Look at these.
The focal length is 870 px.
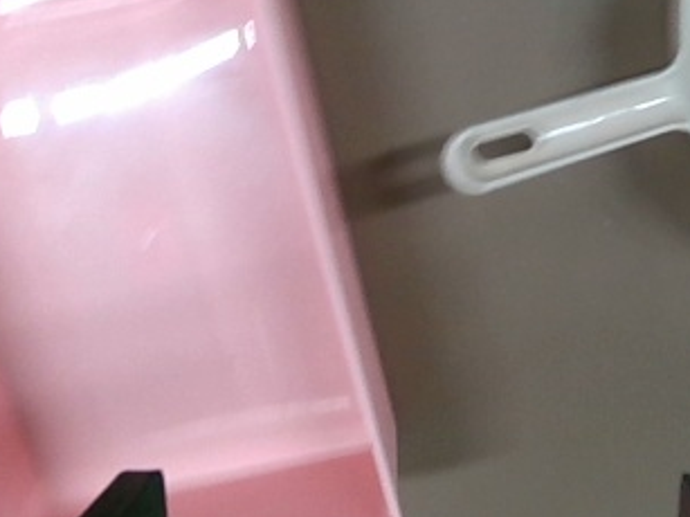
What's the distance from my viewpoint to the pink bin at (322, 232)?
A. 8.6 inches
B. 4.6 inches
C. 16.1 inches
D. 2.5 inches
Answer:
C
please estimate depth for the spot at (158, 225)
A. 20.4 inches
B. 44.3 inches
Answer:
A
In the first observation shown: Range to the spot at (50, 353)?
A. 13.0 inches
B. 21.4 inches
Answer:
B
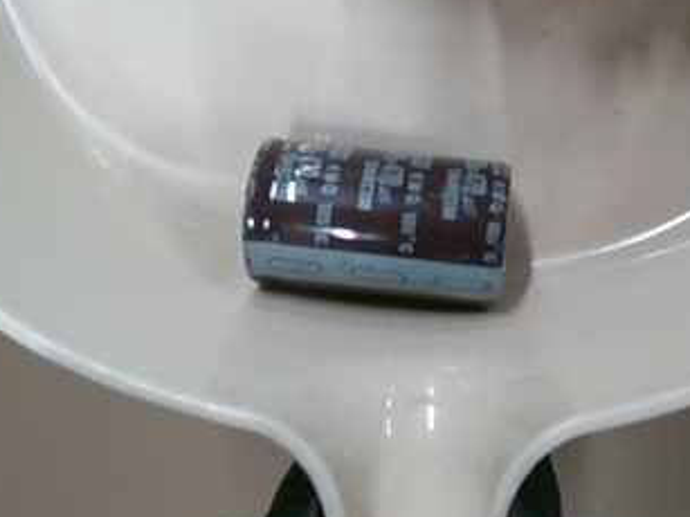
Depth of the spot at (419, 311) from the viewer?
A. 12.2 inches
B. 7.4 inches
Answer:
B
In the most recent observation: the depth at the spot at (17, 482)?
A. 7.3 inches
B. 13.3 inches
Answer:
B
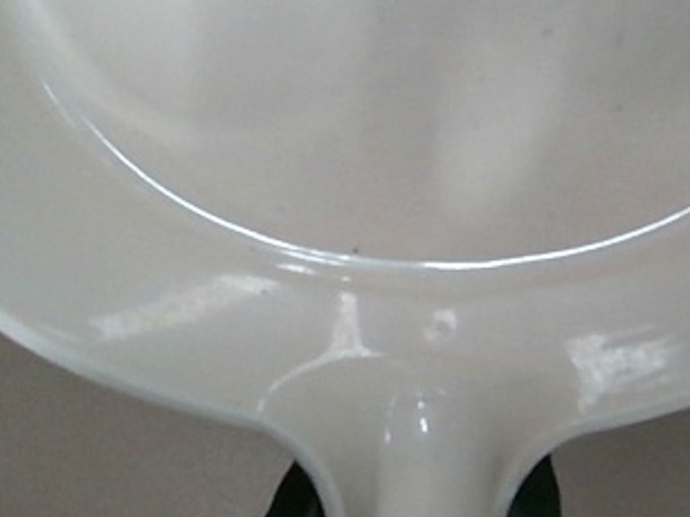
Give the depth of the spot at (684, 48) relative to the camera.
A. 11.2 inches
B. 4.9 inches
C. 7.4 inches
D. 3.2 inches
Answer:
C
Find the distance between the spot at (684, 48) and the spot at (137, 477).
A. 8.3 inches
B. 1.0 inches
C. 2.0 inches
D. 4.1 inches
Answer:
A
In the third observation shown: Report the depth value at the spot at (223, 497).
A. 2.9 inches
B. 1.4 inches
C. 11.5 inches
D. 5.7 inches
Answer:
C
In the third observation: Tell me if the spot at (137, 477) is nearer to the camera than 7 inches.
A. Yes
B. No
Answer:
B
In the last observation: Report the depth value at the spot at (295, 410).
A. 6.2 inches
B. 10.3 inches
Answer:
A
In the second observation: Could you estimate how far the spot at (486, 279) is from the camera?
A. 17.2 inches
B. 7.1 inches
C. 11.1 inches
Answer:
B
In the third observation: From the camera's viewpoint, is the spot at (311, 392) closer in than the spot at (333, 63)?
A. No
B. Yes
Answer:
B
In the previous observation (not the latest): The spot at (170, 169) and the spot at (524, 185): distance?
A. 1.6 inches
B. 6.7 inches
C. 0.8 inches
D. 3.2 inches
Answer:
D
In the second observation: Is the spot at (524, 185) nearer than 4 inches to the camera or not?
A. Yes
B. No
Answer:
B
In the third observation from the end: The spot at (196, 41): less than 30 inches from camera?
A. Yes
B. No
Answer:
A
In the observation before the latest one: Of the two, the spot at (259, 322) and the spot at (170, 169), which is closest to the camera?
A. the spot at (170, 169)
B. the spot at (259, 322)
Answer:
B
